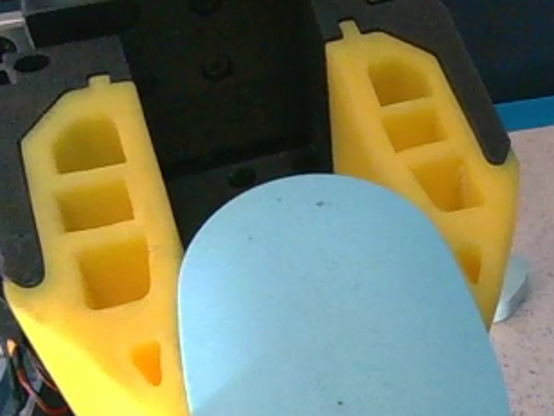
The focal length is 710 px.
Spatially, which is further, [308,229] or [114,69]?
[114,69]

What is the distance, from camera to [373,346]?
0.089 meters

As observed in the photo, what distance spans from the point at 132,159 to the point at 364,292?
0.153 feet

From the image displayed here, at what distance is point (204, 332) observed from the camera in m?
0.093

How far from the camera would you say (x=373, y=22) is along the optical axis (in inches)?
5.24

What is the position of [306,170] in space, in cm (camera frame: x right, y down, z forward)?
(0.7, -0.9, 17.1)

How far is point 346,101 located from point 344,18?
1.8 cm

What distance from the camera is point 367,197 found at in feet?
0.345

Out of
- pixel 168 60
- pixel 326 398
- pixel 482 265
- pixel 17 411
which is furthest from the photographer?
pixel 17 411

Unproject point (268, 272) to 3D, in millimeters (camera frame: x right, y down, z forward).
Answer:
(-1, 9, 98)

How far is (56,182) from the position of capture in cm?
11.7

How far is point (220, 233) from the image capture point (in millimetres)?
104

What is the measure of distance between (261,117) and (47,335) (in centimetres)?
7.5

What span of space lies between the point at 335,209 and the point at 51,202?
44 mm

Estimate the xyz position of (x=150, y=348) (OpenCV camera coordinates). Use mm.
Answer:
(-18, 20, 103)

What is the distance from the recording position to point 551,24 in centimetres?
71.6

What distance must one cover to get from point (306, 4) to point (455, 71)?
0.034 m

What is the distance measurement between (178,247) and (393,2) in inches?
2.49

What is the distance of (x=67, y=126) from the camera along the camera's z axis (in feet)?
0.400

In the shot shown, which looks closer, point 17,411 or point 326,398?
point 326,398

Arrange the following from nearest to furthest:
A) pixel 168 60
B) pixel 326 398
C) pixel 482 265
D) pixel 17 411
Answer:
pixel 326 398, pixel 482 265, pixel 168 60, pixel 17 411

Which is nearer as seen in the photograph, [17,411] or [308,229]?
[308,229]

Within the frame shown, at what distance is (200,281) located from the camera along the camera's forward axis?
9.9 cm
